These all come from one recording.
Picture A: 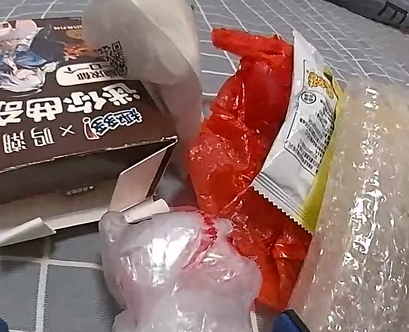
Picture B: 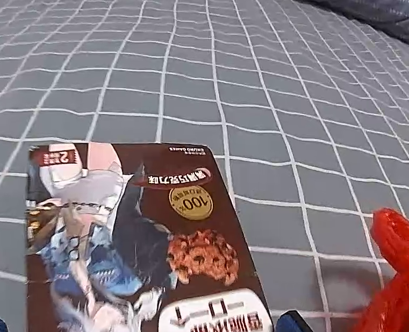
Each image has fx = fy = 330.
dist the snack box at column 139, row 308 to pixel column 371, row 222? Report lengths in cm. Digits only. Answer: 18.7
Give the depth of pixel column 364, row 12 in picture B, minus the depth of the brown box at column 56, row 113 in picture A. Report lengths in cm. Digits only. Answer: 50.7
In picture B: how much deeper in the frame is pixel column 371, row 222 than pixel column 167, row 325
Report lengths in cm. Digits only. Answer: 11.9
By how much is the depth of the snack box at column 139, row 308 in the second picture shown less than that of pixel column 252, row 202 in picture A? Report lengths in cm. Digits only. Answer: 4.9
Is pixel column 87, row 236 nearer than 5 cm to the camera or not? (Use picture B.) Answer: nope
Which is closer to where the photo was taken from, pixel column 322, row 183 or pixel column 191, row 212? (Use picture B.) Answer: pixel column 191, row 212
